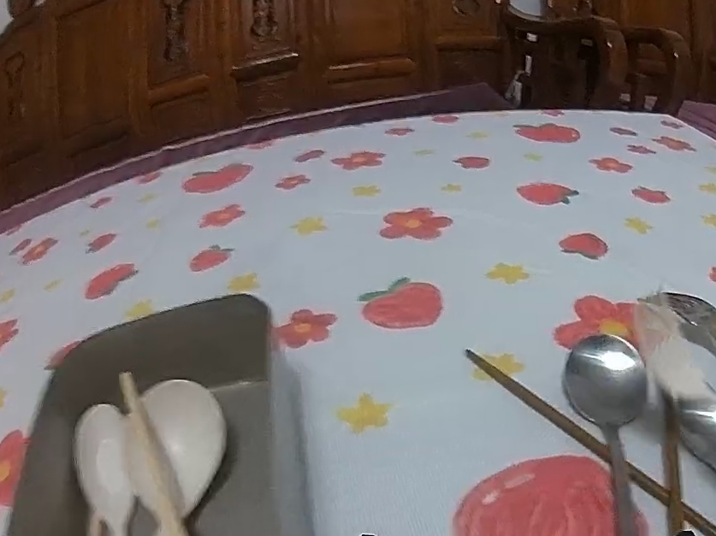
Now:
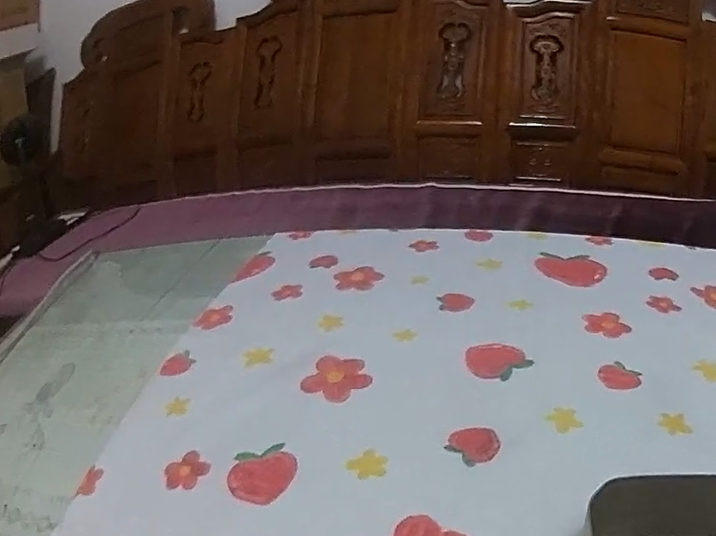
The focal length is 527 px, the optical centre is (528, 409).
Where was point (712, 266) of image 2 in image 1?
[372, 135]
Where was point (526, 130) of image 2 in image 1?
[250, 70]
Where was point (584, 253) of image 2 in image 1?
[237, 160]
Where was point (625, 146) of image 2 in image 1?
[351, 59]
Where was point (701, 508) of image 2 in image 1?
[182, 347]
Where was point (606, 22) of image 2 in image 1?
out of view
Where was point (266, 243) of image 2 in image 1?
out of view
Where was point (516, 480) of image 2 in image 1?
hidden
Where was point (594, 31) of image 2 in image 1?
out of view
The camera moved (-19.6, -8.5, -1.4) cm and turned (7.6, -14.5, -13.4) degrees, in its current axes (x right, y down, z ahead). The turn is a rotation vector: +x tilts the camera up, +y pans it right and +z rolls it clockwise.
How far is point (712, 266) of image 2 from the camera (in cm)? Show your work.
In image 1: (372, 135)
Lens distortion: too large to triangulate
Depth ≈ 61.1 cm
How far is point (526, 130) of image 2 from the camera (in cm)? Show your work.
In image 1: (250, 70)
Lens distortion: too large to triangulate
Depth ≈ 113.1 cm
